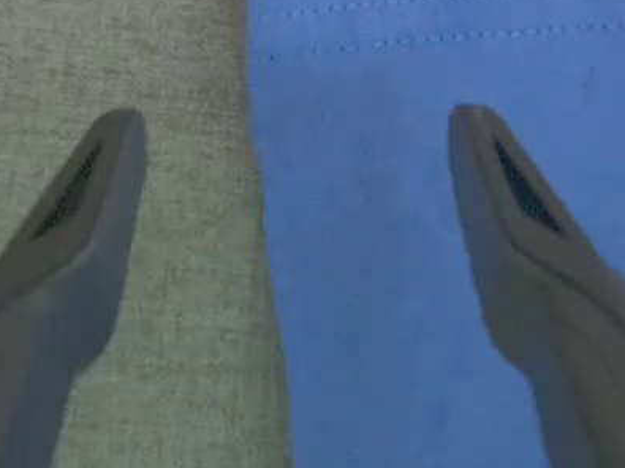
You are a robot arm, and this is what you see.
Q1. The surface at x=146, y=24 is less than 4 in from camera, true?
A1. no

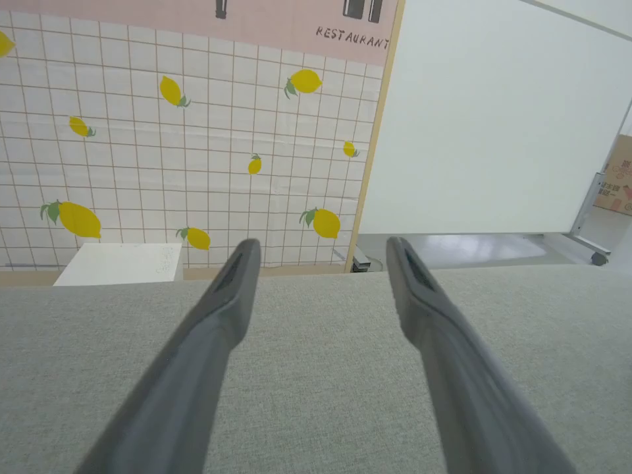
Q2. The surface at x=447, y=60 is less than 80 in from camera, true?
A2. yes

